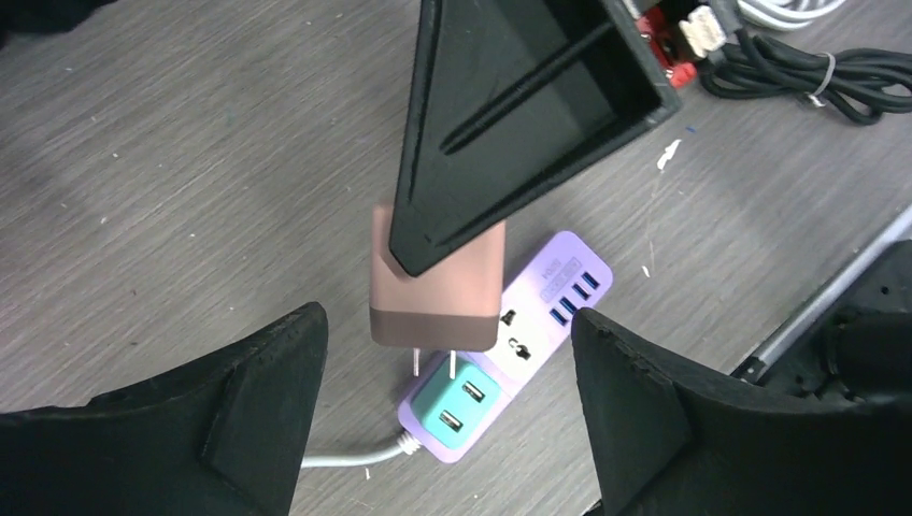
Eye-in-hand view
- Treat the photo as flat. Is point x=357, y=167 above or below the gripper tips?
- above
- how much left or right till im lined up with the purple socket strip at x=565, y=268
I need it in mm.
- right by 71 mm
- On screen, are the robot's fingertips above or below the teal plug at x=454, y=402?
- above
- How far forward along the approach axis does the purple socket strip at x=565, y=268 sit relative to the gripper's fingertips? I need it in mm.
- 101 mm
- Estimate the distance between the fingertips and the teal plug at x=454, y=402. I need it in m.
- 0.095 m
